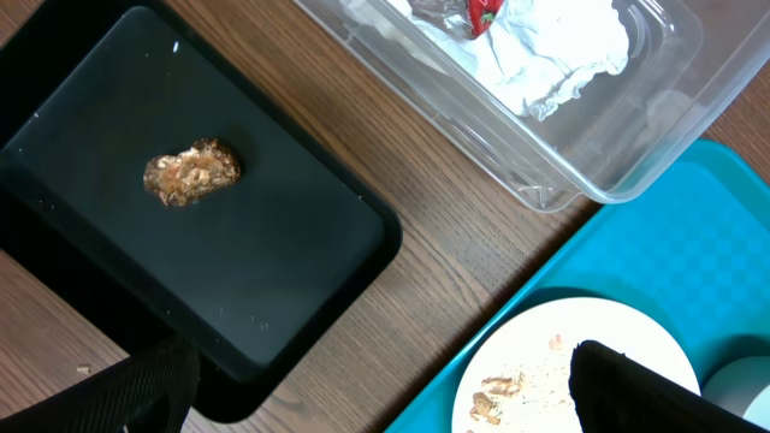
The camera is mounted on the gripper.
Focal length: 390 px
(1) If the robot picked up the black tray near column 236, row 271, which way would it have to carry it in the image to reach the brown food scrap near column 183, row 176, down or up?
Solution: up
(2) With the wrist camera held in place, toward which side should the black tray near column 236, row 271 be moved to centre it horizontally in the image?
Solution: right
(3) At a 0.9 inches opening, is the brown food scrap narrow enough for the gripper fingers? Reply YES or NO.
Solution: NO
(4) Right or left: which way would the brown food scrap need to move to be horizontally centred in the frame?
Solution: right
